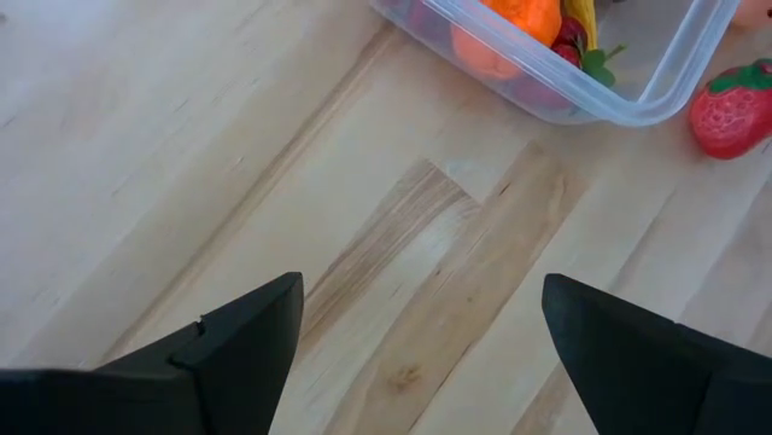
**Question:** i need the depth for the strawberry at 730,112
a) 8 inches
b) 45 inches
c) 14 inches
d) 26 inches
**Answer:** a

**Question:** am i left of the glossy red fruit at 572,36
a) Yes
b) No
**Answer:** a

**Question:** On the wrist camera, does the arm need to shift up or down to be pointed dead at the strawberry at 730,112?
a) down
b) up
**Answer:** b

**Question:** Does the strawberry at 730,112 appear on the left or right relative to the tool tip?
a) left
b) right
**Answer:** b

**Question:** How far in front of the tool tip does the glossy red fruit at 572,36 sit along the gripper's axis, ignoring sideways offset?
a) 5 inches
b) 7 inches
**Answer:** a

**Question:** For the glossy red fruit at 572,36, give the up-or-down offset from the gripper's boresight in the wrist image.
a) up: 3 inches
b) down: 3 inches
**Answer:** a

